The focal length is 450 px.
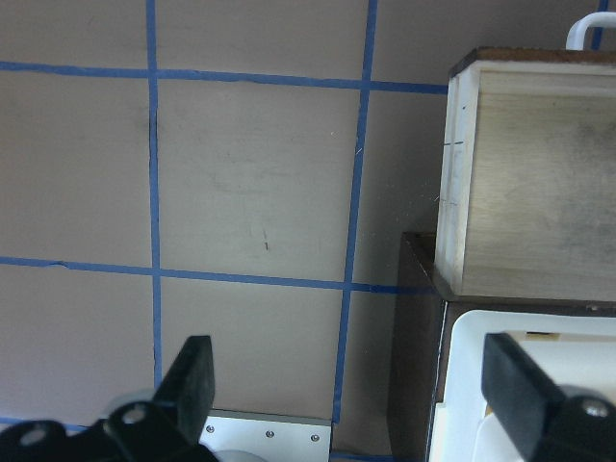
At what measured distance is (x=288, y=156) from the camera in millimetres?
520

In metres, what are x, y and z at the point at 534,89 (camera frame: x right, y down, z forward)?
(0.178, -0.115, 0.366)

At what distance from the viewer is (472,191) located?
1.298ft

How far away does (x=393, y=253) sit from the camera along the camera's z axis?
21.28 inches

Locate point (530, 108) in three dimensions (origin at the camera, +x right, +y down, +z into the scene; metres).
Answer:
(0.184, -0.104, 0.384)

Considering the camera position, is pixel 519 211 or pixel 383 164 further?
pixel 383 164

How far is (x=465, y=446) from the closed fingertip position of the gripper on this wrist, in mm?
198

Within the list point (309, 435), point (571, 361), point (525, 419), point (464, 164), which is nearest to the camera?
point (525, 419)

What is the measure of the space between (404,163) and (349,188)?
0.069 m

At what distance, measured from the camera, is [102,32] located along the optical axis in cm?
49.8

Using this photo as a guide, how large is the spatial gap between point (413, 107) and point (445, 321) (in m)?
0.264

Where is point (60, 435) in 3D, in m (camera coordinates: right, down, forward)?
(-0.054, 0.043, 0.094)

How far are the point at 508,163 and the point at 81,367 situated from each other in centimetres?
57.6

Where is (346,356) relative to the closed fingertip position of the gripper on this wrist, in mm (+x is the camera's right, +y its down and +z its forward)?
(27, 124, 416)

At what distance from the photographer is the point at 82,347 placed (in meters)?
0.592

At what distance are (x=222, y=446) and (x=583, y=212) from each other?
0.520m

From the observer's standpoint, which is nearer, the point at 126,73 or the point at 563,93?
the point at 563,93

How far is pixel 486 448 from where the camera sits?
26.1 cm

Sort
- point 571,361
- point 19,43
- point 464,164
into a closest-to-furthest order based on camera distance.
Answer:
point 571,361, point 464,164, point 19,43

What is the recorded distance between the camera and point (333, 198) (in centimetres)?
52.9

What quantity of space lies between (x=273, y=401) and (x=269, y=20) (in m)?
0.467

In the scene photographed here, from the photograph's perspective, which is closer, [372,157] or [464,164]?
[464,164]

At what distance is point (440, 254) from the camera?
0.414 m

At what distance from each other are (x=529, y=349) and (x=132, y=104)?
0.470 m

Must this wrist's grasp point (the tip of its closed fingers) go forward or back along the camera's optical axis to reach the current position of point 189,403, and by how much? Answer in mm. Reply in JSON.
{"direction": "back", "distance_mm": 40}

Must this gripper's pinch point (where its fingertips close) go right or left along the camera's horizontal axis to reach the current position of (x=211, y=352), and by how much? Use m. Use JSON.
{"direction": "left", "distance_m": 0.044}

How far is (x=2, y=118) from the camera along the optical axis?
52.7 cm
